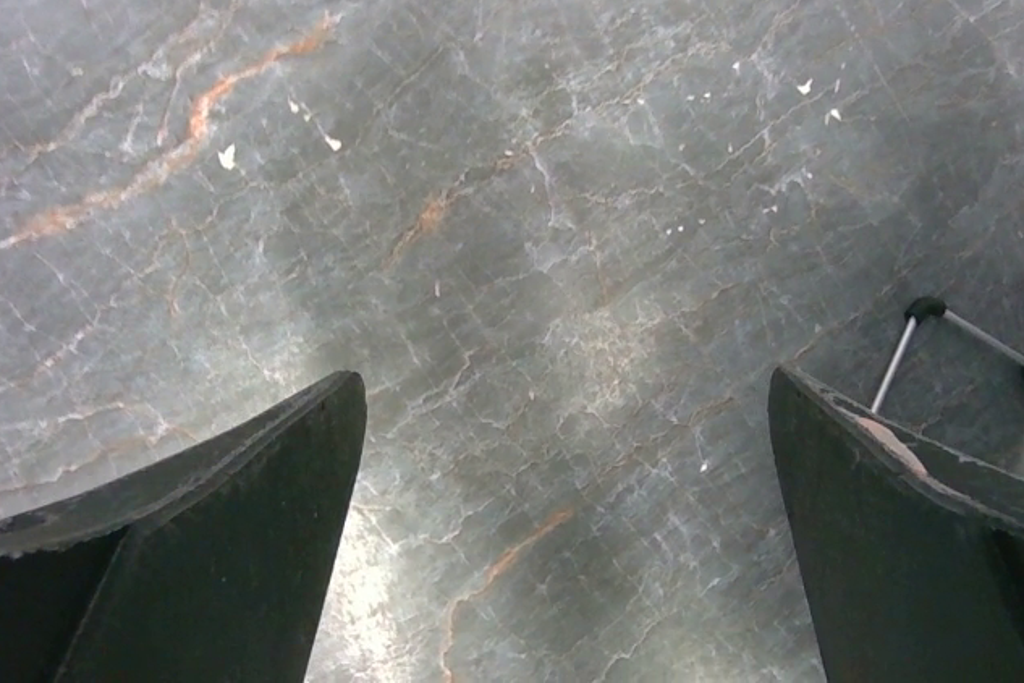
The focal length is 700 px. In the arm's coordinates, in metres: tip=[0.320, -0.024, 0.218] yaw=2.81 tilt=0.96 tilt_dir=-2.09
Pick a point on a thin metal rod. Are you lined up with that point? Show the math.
Thin metal rod: pixel (911, 322)
Where the gripper would land if it went straight down: (460, 357)
Gap right in the image ≈ 0.274 m
Gap up in the image ≈ 0.017 m
Image right, in the arm's axes = (cos(yaw), sin(yaw)) = (cos(2.81), sin(2.81)) = (-0.946, 0.326)
Image up, in the arm's axes = (-sin(yaw), cos(yaw)) = (-0.326, -0.946)
Move = gap right * image right + gap up * image up = 0.274 * (-0.946, 0.326) + 0.017 * (-0.326, -0.946) = (-0.265, 0.073) m
Target = tip + move = (0.320, -0.024) + (-0.265, 0.073) = (0.055, 0.049) m
Distance to move = sqrt((-0.265)^2 + 0.073^2) = 0.275 m
Lined up (within 0.02 m)? 0.275 >= 0.02, so no
